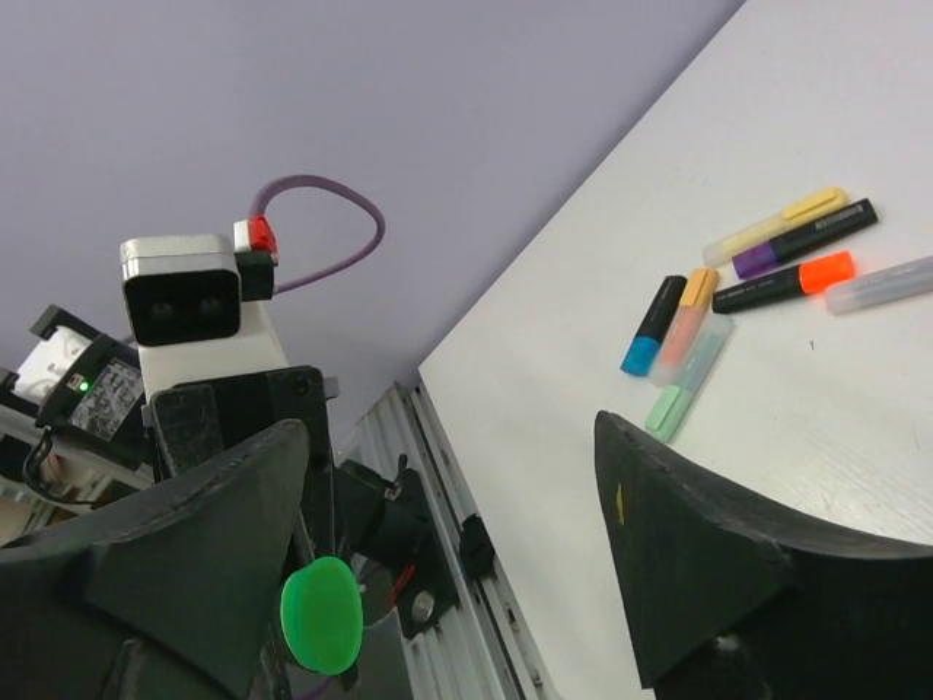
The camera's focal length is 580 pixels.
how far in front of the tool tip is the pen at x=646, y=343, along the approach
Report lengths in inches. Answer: 9.8
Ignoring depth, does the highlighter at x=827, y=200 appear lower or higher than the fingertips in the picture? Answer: higher
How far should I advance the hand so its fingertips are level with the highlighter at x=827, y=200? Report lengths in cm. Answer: 29.4
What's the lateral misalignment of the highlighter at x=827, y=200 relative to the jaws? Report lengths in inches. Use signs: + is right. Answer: 11.2
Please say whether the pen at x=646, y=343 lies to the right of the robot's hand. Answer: yes
